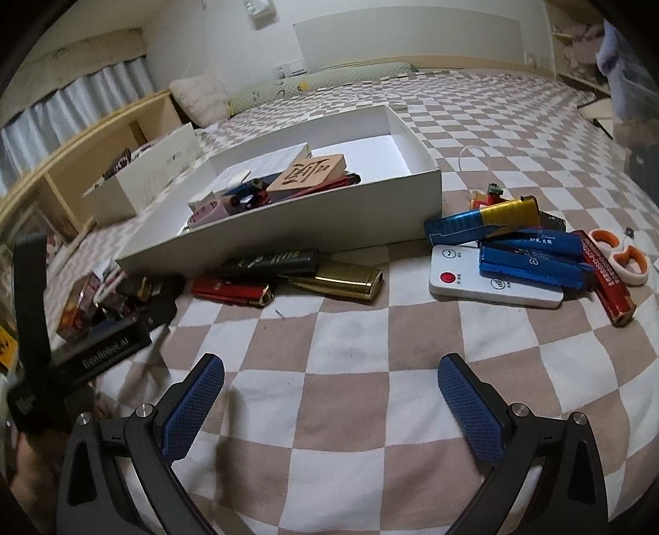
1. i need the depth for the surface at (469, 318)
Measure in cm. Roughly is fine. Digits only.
11
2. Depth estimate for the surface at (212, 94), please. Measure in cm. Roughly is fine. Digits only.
84
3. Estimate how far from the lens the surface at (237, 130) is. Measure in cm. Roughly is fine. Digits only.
71
